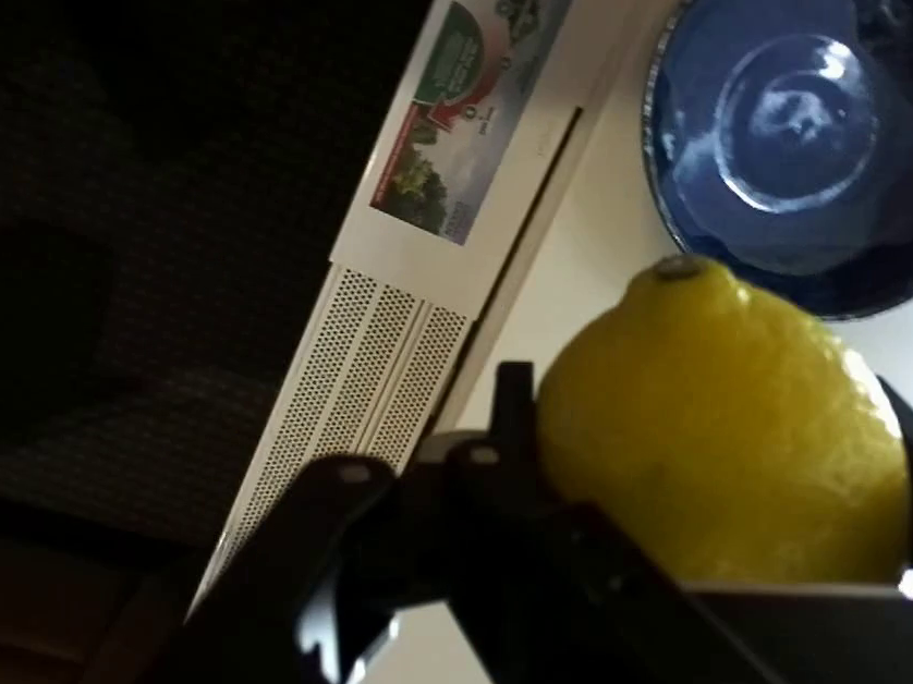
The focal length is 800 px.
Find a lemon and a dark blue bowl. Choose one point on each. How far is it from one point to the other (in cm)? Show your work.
Lemon: pixel (720, 424), depth ≈ 12.1 cm
Dark blue bowl: pixel (841, 86), depth ≈ 43.1 cm
Offset across the image ≈ 19.2 cm
Depth offset = 43.1 - 12.1 = 31.0 cm
Straight-line distance = √(offset across the image² + depth offset²) = √(19.2² + 31.0²) = 36.5 cm
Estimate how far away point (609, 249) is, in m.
0.591
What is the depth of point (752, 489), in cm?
11.8
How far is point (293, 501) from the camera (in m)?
0.107
